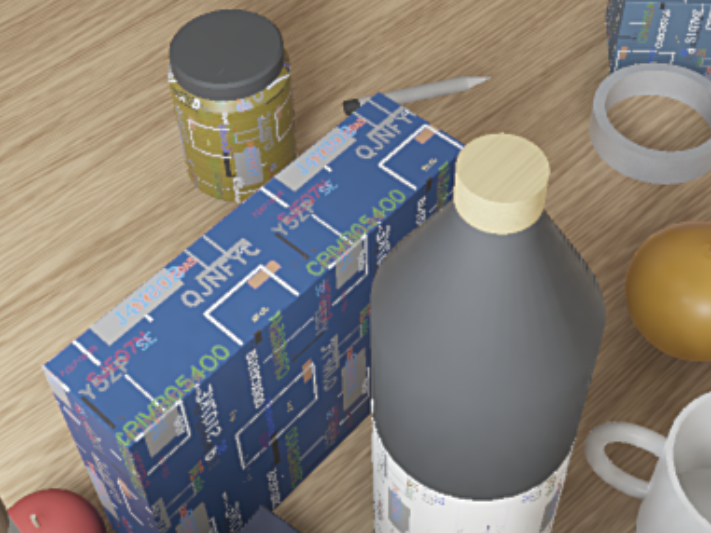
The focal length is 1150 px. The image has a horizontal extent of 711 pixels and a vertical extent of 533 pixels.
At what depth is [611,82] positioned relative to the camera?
0.80m

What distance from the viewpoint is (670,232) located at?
66.4 cm

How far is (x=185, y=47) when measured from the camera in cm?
70.0

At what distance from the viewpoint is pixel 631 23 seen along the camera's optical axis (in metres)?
0.79

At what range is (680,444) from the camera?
60.8 centimetres

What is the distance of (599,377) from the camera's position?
0.69 m

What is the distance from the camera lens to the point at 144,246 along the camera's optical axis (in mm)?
750

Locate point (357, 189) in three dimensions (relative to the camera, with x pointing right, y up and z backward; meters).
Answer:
(0.001, 0.037, -0.552)

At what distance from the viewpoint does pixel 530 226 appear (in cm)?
38.1

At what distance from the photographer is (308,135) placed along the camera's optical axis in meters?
0.81
